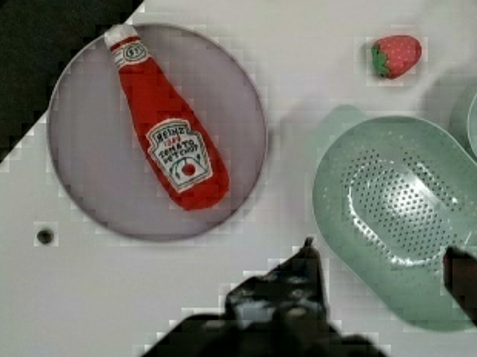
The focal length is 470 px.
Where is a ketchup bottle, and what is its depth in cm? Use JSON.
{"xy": [190, 177], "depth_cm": 50.8}
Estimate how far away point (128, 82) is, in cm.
51.7
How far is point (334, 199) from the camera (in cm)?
53.7
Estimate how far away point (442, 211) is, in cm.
54.0
